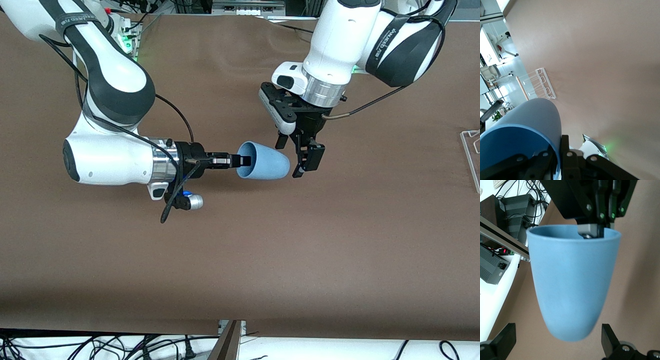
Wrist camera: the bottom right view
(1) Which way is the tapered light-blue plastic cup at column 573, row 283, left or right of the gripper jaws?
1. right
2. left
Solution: 1. right
